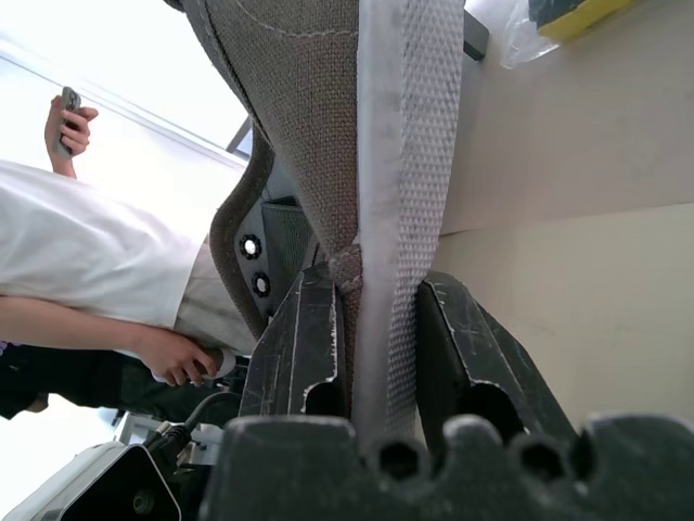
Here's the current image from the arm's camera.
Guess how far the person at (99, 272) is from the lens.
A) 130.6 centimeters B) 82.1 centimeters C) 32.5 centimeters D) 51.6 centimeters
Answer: B
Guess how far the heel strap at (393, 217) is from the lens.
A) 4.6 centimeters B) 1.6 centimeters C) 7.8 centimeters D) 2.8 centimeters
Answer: C
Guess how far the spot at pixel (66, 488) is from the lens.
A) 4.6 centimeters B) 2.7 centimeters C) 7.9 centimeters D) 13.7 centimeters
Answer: D
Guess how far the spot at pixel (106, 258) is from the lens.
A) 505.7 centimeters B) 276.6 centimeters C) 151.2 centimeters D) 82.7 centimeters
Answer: D
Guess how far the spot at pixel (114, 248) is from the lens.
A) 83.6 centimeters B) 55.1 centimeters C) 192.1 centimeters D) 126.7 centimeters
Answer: A
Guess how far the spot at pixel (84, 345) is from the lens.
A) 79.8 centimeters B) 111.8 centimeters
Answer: A
